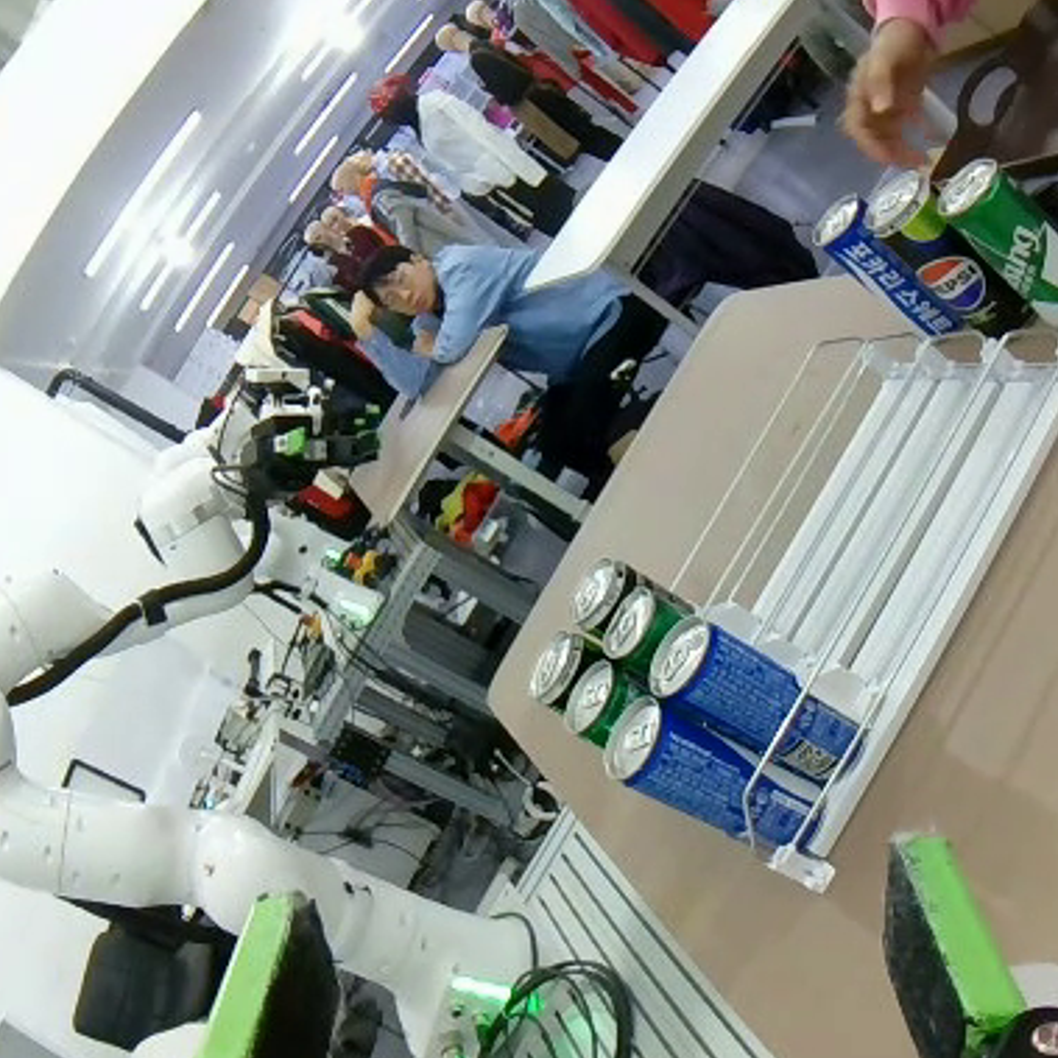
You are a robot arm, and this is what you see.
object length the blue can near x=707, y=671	13 cm
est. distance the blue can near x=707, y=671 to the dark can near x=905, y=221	34 cm
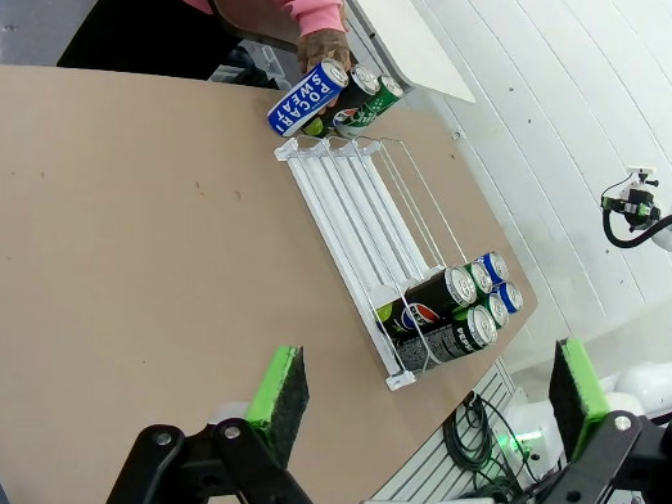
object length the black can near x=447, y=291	14 cm
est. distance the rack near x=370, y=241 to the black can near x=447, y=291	20 cm
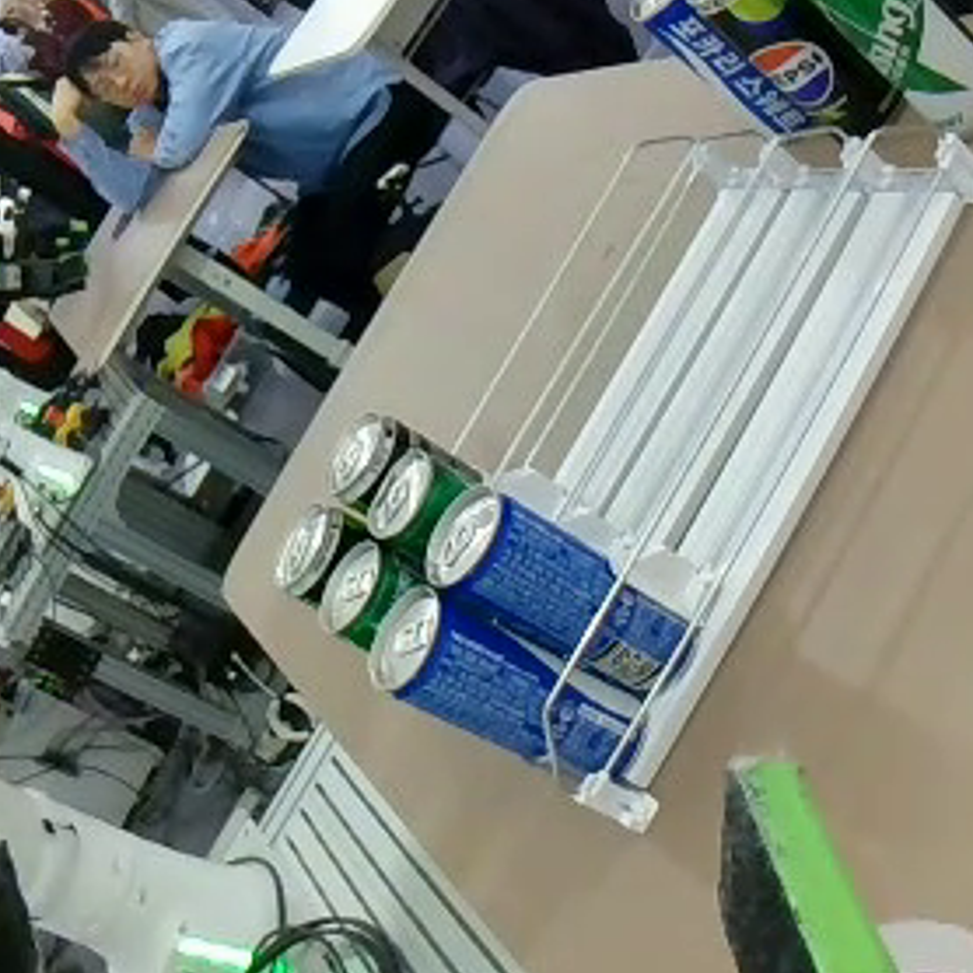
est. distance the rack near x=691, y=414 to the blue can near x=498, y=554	21 cm
